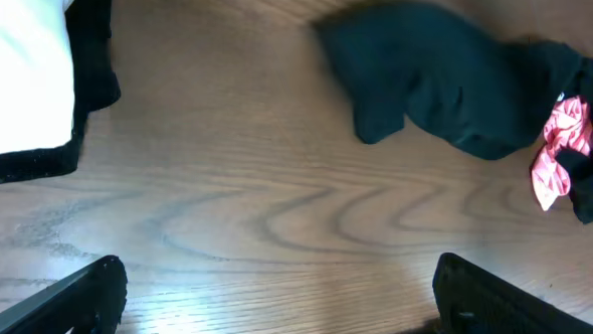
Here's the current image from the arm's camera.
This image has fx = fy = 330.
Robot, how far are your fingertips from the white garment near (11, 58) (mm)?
193 mm.
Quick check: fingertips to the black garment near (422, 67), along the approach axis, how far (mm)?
347 mm.
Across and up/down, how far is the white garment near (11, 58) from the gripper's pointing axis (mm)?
148 mm to the left, 41 mm up.
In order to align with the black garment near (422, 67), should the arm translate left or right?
Right.
